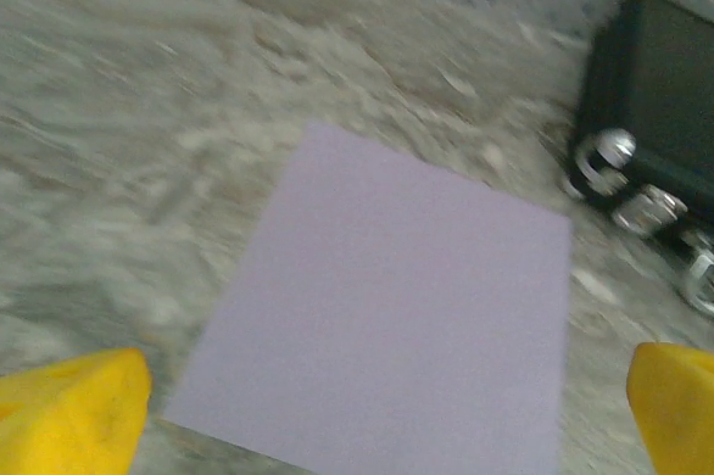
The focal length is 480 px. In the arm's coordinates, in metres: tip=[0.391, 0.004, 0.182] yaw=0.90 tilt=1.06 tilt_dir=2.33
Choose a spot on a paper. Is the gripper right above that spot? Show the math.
Paper: at (381, 345)
Where the gripper would land: (300, 457)
Offset right in the image: about 0.039 m
Offset up in the image: about 0.055 m
Image right, in the arm's axes = (cos(yaw), sin(yaw)) = (cos(0.90), sin(0.90)) = (0.622, 0.783)
Image up, in the arm's axes = (-sin(yaw), cos(yaw)) = (-0.783, 0.622)
Move = offset right * image right + offset up * image up = 0.039 * (0.622, 0.783) + 0.055 * (-0.783, 0.622) = (-0.019, 0.065) m
Goal = tip + move = (0.391, 0.004) + (-0.019, 0.065) = (0.372, 0.069) m
Length of the move = sqrt((-0.019)^2 + 0.065^2) = 0.068 m
Lined up (within 0.02 m)? 0.068 >= 0.02, so no
